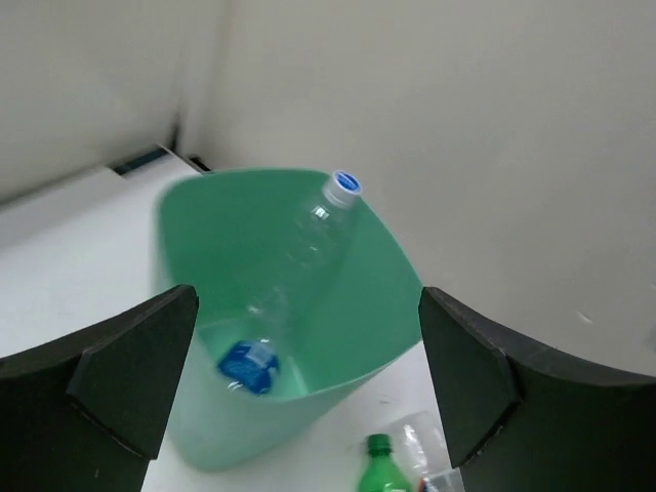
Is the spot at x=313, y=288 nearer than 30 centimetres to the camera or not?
Nope.
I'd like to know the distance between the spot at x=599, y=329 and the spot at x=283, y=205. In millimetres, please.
500
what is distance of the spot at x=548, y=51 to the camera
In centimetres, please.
43.6
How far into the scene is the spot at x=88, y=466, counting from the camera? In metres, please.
0.085
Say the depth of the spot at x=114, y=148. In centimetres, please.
63.8
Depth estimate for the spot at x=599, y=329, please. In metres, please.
0.577
